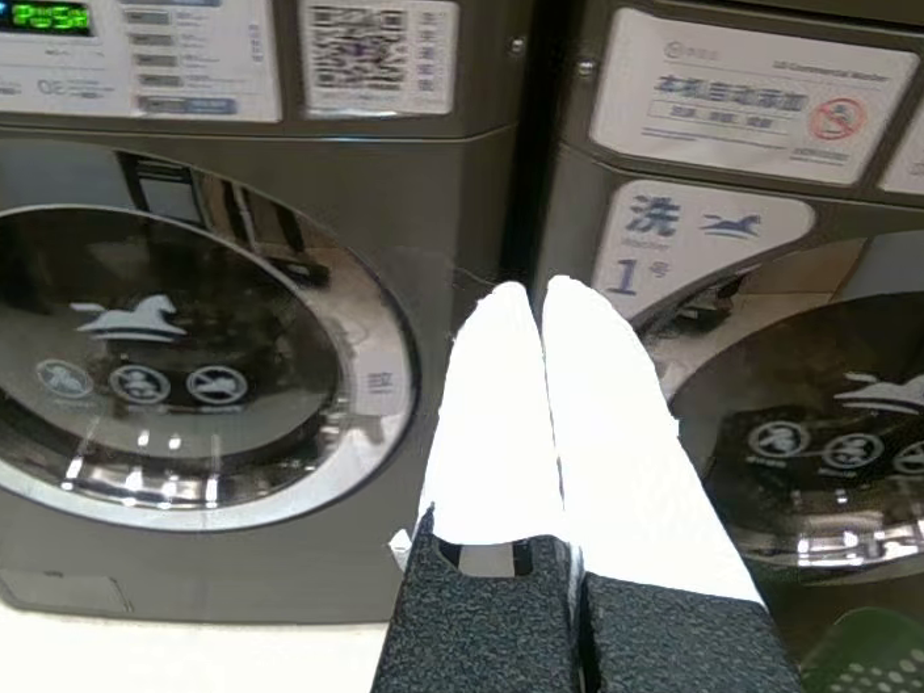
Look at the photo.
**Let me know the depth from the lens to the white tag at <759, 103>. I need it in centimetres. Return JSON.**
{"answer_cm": 56.8}

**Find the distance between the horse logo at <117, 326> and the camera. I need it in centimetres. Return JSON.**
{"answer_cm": 77.9}

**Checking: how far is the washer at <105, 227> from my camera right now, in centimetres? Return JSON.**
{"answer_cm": 69.3}

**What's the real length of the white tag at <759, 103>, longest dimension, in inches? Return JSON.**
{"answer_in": 7.6}

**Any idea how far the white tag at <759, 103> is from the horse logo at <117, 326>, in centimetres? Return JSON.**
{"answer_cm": 57.6}

